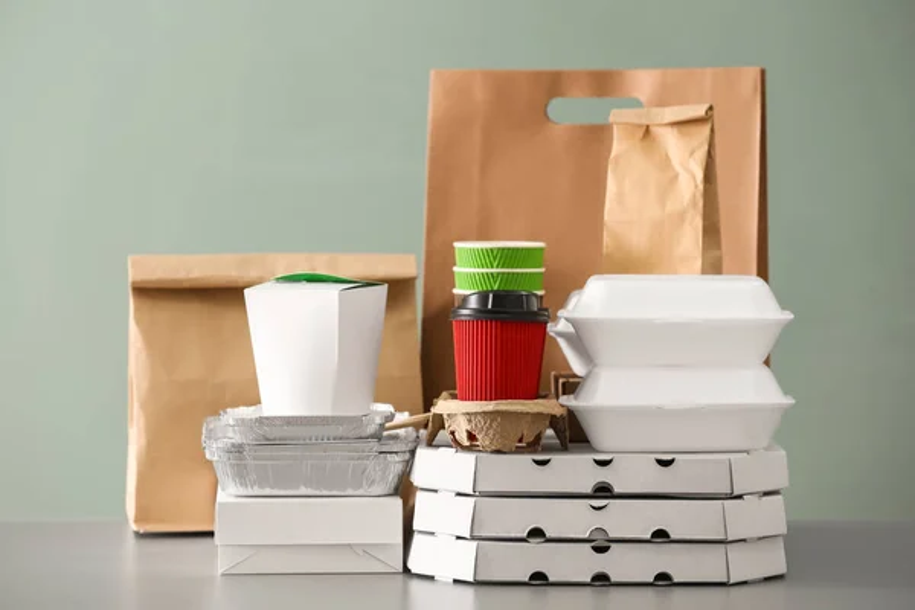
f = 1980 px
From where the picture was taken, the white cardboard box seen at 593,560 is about 5.6 ft away.
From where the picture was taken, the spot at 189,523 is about 6.5 ft away.
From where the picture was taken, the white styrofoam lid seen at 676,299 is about 5.7 ft away.
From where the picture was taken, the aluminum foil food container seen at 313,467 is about 5.8 ft away.
